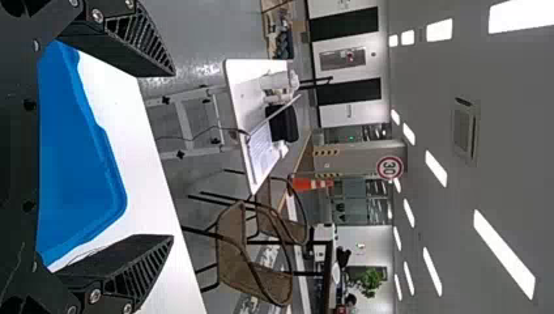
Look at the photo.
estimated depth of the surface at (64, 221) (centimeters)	35.1
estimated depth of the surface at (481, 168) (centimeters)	355.4
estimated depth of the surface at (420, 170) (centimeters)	653.2
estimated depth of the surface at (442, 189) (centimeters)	510.1
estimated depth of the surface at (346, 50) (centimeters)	861.4
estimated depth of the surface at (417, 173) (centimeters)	673.1
